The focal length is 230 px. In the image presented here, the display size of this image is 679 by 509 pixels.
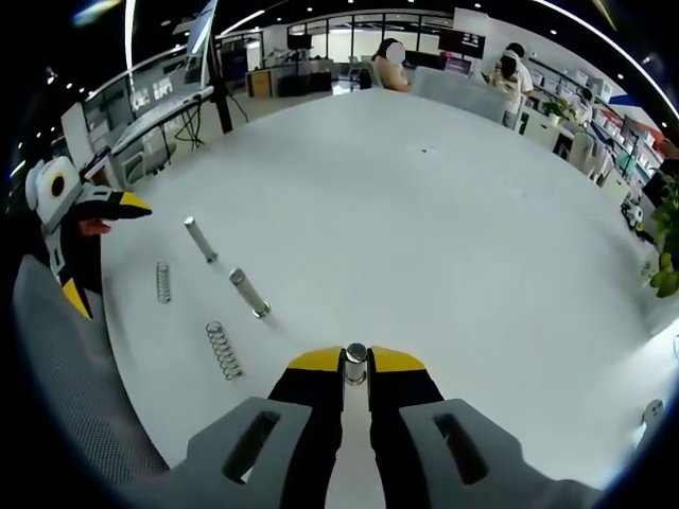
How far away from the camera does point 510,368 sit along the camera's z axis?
0.141 metres

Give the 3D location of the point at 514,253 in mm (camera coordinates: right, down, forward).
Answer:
(206, 4, 226)

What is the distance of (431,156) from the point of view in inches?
14.91

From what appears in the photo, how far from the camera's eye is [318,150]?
0.385 metres

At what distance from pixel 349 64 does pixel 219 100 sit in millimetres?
5191

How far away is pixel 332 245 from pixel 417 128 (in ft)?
1.409

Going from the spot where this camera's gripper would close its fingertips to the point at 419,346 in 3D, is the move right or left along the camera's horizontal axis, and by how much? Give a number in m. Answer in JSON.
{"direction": "right", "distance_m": 0.053}

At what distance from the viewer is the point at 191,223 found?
17.8cm

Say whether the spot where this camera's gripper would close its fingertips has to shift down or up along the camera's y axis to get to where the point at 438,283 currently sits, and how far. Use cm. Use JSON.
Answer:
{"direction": "up", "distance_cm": 3.0}

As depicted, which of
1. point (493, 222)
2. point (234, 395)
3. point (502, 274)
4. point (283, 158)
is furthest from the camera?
point (283, 158)

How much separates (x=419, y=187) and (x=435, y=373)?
249mm

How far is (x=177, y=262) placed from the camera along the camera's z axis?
21.7cm

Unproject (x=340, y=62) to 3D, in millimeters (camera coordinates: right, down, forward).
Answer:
(-200, -4442, 3922)

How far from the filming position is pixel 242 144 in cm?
42.9

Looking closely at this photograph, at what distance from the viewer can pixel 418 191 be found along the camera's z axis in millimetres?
300

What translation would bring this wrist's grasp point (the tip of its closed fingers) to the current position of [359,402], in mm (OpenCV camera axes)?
(4, 48, 11)

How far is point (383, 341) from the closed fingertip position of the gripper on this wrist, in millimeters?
50

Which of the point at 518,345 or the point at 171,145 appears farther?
the point at 171,145

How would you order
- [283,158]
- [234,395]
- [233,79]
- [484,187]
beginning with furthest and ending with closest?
[233,79], [283,158], [484,187], [234,395]

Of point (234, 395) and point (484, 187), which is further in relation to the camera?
point (484, 187)

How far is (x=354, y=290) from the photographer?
20.0 cm

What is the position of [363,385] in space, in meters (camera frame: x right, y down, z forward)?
(0.011, 0.099, 0.145)

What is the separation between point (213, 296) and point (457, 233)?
27.7 centimetres

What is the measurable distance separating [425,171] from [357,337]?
0.288 meters

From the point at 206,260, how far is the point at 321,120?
0.463m

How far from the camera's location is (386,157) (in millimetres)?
366

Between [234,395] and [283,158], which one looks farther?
[283,158]
